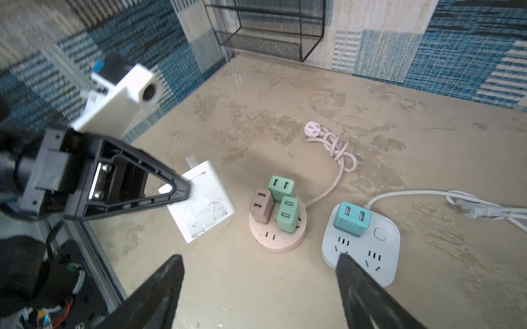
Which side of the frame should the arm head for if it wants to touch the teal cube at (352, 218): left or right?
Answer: Right.
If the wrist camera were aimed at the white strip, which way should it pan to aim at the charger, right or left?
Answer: Left.
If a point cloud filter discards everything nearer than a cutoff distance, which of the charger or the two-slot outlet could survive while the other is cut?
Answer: The two-slot outlet.
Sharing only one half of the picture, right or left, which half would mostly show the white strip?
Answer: Right.
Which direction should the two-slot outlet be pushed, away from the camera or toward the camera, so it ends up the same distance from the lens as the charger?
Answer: Toward the camera.
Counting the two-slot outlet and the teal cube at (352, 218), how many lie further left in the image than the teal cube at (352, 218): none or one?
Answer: One.
